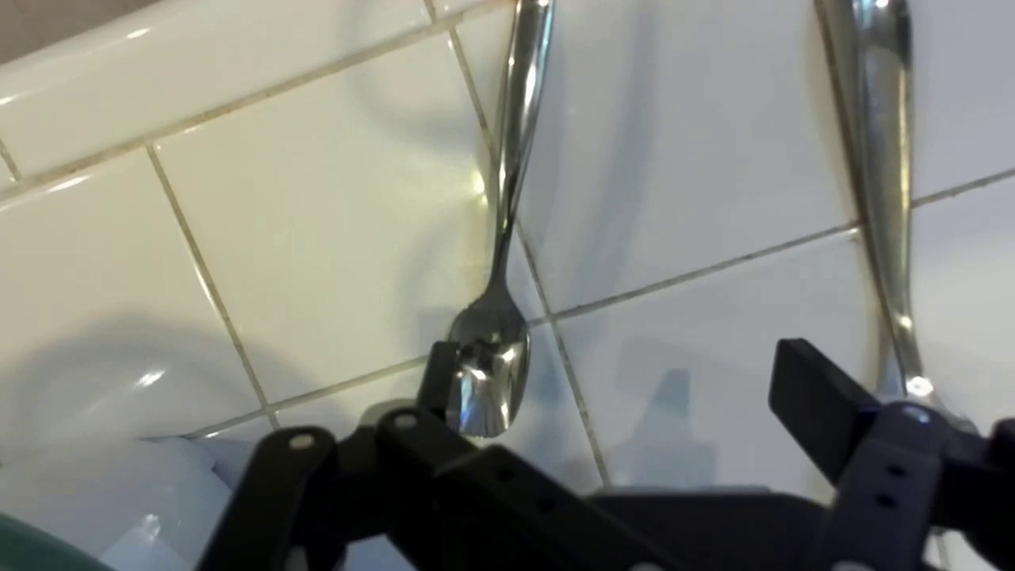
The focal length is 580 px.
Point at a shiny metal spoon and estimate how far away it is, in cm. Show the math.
Location: (488, 327)
Edge pixels: (482, 436), (511, 31)
Apparent size = sqrt((511 - 482)^2 + (436 - 31)^2) = 406 px
True size ≈ 14.0 cm
Depth = focal length * true size / apparent size = 580 * 14.0 / 406 = 20.0 cm
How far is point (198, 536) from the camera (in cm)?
18.9
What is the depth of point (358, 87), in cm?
19.5
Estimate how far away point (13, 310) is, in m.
0.219
